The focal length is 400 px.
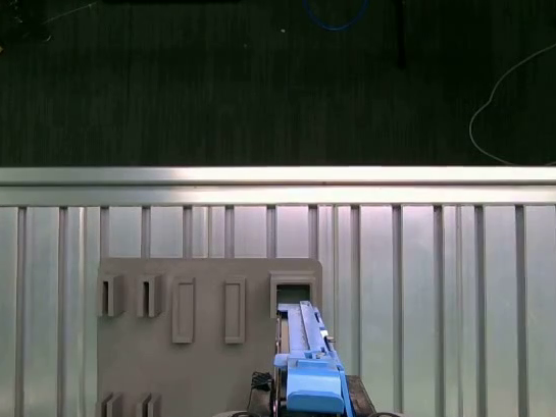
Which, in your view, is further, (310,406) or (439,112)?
(439,112)

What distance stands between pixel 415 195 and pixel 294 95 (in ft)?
2.859

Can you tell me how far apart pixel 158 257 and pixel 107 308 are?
0.205ft

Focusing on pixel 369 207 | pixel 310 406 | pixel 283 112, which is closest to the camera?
pixel 310 406

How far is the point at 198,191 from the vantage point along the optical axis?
385 millimetres

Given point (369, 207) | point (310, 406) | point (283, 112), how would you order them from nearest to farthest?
point (310, 406)
point (369, 207)
point (283, 112)

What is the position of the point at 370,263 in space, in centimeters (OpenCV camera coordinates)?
(8.8, 5.2, 38.1)

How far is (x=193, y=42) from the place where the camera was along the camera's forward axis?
119.7 centimetres

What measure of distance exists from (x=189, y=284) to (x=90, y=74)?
3.484 feet

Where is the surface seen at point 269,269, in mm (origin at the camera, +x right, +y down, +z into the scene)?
(-7, 57, 373)

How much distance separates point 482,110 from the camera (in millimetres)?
1198

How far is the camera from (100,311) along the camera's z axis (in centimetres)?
35.0

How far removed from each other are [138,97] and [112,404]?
1012mm

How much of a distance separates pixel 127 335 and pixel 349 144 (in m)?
0.936

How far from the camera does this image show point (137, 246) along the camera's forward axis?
382 millimetres

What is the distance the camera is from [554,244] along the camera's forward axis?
1.248 feet

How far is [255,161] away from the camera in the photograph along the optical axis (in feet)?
3.865

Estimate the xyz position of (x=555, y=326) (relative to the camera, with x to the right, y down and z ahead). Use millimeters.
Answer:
(266, 113, 376)

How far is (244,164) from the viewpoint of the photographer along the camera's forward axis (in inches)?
46.43

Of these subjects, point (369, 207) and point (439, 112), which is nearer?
point (369, 207)

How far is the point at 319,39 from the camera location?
1.202 m

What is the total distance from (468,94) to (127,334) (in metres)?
1.186

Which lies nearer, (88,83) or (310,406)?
(310,406)
